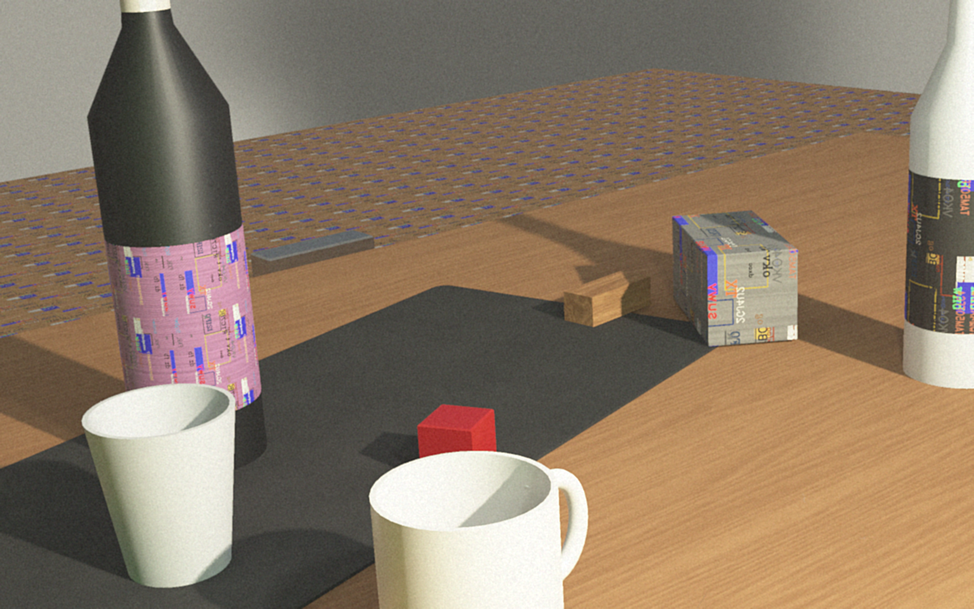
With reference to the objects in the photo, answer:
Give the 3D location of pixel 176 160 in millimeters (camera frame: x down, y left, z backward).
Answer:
(-88, 188, -847)

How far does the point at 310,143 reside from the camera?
561.7cm

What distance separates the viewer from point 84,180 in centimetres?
515.6

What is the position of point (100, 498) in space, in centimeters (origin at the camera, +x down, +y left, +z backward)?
(12.3, 24.5, -88.3)

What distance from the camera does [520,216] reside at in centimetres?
155.6

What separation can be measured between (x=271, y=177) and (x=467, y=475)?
14.421ft

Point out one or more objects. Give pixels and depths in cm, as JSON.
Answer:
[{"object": "bottle", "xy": [174, 221], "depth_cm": 85.7}, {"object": "mug", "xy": [479, 553], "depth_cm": 61.7}]

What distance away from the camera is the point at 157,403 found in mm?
801

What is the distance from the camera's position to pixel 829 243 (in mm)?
1373

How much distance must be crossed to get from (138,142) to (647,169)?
4.001 meters

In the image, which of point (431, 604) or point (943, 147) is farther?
point (943, 147)

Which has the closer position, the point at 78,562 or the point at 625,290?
the point at 78,562

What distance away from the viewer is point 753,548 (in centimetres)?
77.3

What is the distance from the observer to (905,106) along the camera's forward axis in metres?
5.624

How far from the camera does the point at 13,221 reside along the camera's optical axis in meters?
4.554

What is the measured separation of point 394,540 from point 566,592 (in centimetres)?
14.5

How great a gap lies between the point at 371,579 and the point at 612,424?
0.833 ft

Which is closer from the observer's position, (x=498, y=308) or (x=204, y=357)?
(x=204, y=357)
